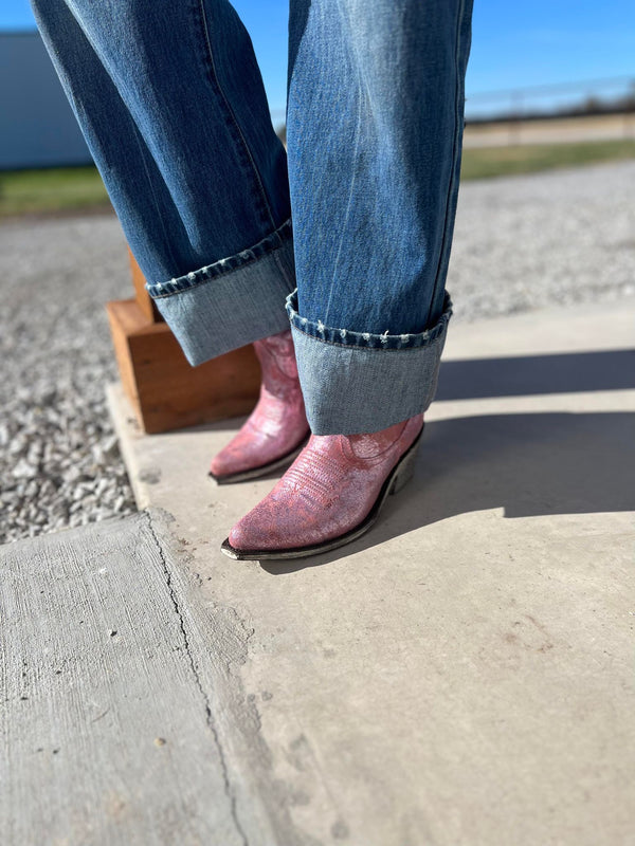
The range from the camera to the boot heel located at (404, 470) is 130.3 cm.
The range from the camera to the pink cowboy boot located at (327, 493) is 121.4 cm.
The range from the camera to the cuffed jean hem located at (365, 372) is 113.7 cm.
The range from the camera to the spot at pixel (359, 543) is 121.5 cm.
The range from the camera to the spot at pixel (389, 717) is 96.6 cm.
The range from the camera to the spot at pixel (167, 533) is 125.9 cm.
